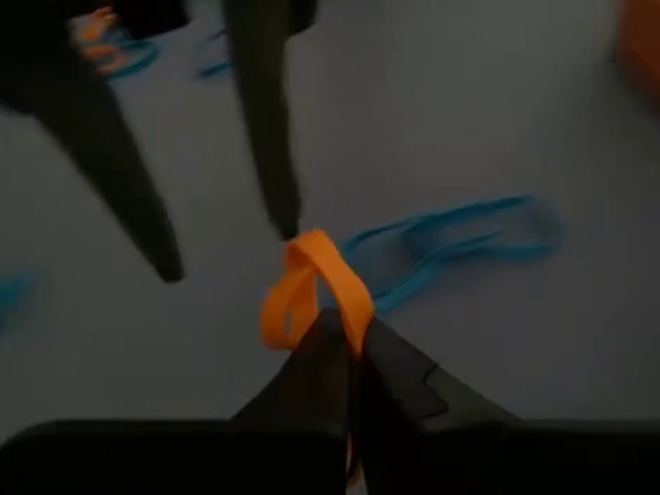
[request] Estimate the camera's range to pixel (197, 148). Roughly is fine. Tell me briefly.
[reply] Depth: 305 millimeters.
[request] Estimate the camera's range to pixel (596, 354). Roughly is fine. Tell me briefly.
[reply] Depth: 190 millimeters.
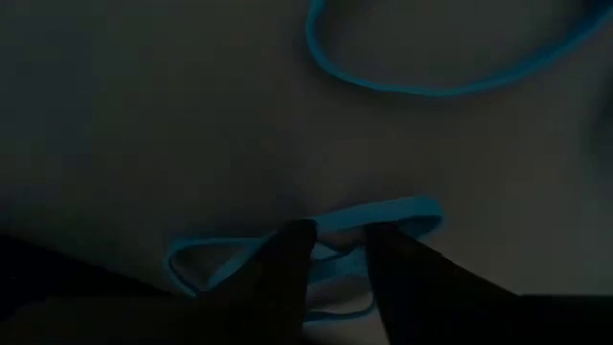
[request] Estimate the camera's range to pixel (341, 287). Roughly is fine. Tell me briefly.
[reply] Depth: 126 millimeters.
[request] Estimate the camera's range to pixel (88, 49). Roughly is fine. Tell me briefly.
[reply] Depth: 75 millimeters.
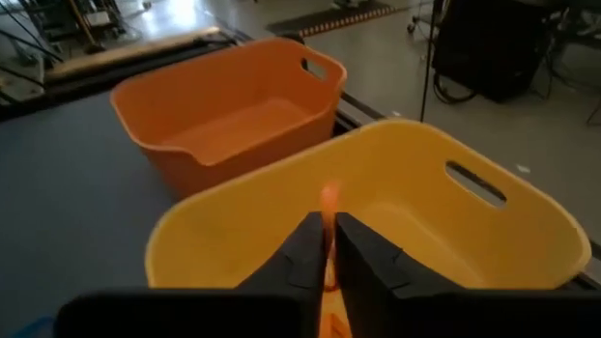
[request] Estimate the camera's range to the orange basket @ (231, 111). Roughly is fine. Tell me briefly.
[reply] Depth: 387 millimeters.
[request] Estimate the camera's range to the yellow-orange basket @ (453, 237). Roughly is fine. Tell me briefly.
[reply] Depth: 233 millimeters.
